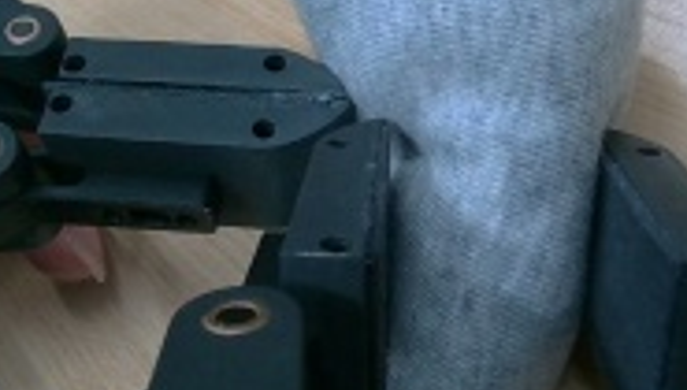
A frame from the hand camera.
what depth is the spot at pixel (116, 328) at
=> 165 millimeters.
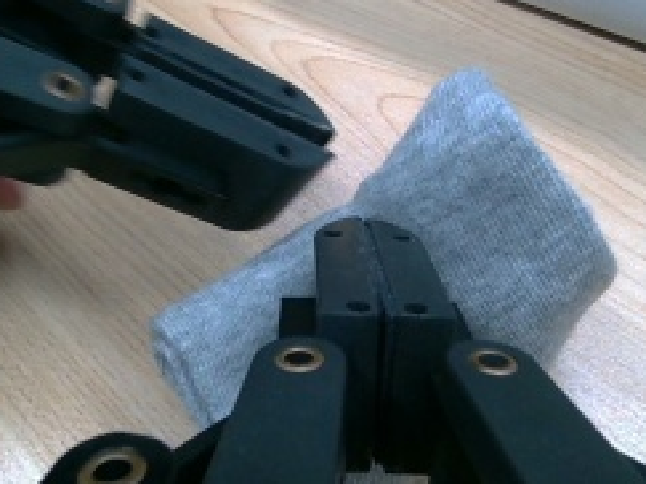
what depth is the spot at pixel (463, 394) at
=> 62 millimeters.
